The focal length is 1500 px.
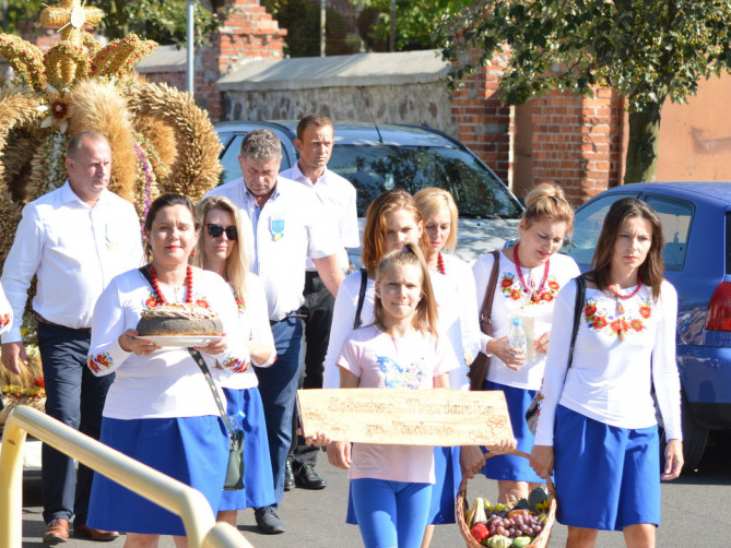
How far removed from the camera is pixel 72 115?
764 centimetres

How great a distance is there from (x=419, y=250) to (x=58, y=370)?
7.50ft

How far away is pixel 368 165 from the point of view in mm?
11322

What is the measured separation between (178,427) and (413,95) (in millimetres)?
13303

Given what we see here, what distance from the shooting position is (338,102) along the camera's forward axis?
63.8 feet

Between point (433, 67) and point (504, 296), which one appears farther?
point (433, 67)

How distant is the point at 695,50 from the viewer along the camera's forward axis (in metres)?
11.7

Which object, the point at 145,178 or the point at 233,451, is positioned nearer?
the point at 233,451

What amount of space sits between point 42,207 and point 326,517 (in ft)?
7.20

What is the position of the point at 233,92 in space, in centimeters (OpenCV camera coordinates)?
(-189, -260, 2147)

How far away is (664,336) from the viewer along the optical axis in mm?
5532

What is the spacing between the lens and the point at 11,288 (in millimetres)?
6821

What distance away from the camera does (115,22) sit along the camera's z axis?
23.2 m

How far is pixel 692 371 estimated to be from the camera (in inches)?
326

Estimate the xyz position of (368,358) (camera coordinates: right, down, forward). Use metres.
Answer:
(0.01, 0.29, 5.23)

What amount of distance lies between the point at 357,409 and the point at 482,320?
56.5 inches

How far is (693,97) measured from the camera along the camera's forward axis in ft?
54.4

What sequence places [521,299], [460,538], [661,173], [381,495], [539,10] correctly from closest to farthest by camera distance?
[381,495] → [521,299] → [460,538] → [539,10] → [661,173]

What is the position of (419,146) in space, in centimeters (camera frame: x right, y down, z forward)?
(42, -100, 1182)

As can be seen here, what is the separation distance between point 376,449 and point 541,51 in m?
7.53

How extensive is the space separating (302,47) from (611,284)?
30.8m

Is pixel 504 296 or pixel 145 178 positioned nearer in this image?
pixel 504 296

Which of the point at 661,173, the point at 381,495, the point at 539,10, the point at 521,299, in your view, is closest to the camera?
the point at 381,495
